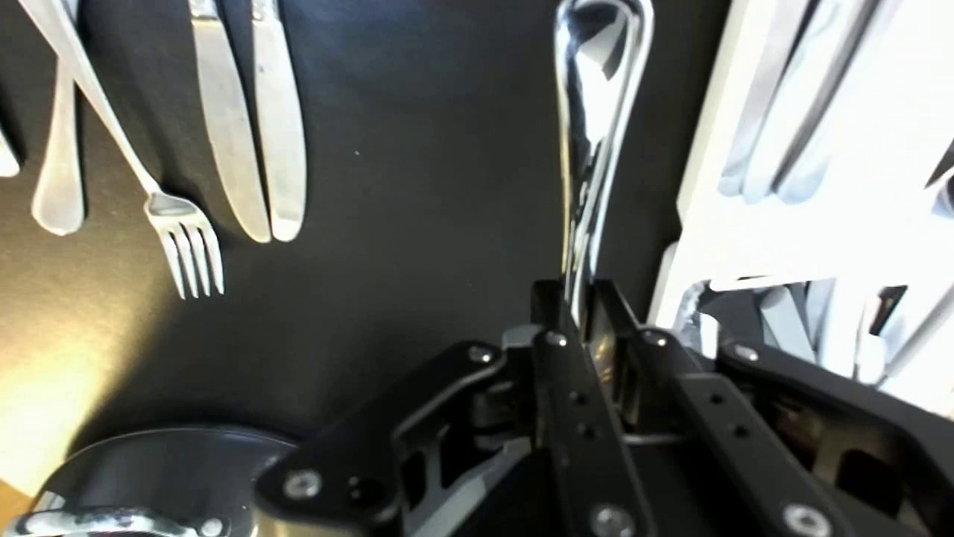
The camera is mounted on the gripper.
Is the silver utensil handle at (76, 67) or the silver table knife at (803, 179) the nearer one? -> the silver utensil handle
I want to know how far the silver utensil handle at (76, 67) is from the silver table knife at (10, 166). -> 6.6 cm
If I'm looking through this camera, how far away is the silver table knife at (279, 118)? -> 23.4 cm
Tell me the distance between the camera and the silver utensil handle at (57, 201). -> 25.4 cm
